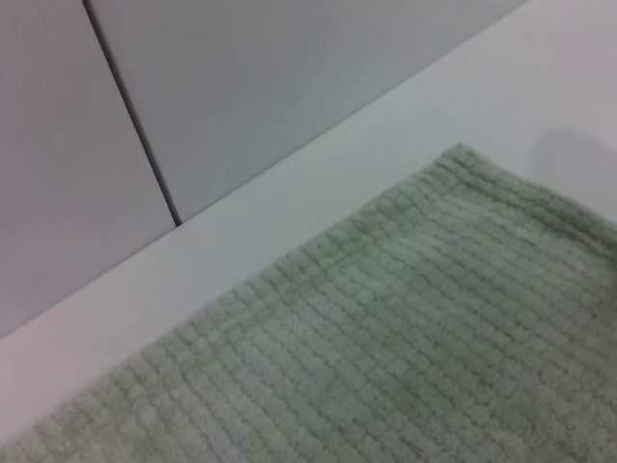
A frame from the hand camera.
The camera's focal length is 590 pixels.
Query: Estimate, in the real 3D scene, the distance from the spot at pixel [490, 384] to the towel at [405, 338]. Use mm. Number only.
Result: 42
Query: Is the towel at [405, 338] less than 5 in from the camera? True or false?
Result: False.
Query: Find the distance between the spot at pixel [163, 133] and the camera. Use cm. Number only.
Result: 31.7
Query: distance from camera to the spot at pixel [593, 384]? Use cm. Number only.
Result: 24.7
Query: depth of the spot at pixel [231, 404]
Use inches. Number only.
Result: 10.4
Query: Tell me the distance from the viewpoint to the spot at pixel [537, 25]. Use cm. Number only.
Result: 46.1
